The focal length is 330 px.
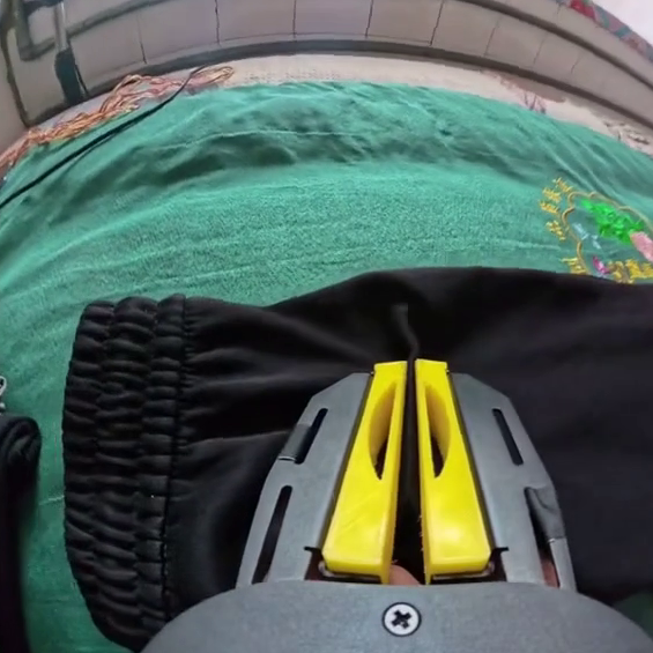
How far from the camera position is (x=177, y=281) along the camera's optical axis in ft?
0.959

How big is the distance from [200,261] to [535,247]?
1.180ft

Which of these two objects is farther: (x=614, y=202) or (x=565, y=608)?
(x=614, y=202)

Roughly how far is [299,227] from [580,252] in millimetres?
348

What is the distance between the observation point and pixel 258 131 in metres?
0.405

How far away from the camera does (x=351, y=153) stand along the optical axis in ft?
1.344

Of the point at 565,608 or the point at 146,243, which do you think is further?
the point at 146,243

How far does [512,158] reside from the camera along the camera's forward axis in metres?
0.423

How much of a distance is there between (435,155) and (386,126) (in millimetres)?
83

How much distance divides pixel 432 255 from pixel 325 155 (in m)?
0.215

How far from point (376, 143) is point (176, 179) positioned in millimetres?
263

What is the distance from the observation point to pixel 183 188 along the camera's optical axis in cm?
37.3

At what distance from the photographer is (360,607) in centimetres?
4.6

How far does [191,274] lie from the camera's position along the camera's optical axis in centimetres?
29.6

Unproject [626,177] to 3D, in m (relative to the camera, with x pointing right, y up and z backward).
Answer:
(0.602, 0.354, -0.461)

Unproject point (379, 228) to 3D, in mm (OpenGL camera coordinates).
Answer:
(50, 100, -322)

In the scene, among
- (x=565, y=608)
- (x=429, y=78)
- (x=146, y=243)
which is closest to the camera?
(x=565, y=608)

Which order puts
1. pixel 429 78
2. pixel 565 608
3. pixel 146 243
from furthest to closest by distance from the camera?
pixel 429 78
pixel 146 243
pixel 565 608

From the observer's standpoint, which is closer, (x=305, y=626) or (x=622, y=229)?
(x=305, y=626)

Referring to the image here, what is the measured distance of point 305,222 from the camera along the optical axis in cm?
32.6

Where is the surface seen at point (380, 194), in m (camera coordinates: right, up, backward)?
(0.056, 0.150, -0.355)

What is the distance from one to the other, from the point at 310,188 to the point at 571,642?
404mm

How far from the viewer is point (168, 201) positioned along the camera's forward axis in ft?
1.177
